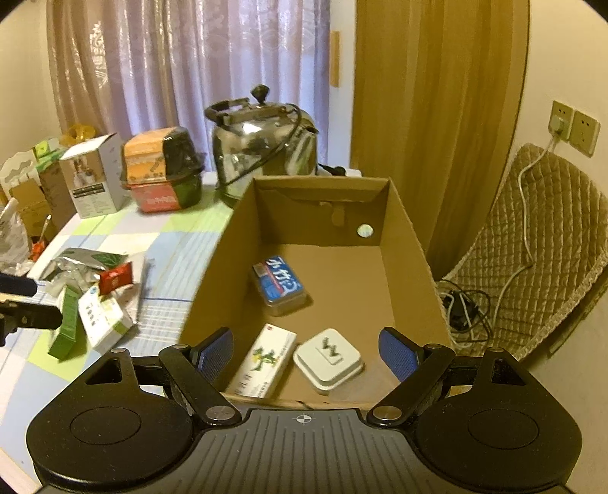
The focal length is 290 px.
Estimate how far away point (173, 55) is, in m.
1.072
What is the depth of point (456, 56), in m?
0.488
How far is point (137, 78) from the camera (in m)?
1.118
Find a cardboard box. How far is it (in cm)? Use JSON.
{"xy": [91, 165], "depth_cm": 50.0}
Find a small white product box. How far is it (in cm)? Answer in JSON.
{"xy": [260, 371], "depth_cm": 28.5}
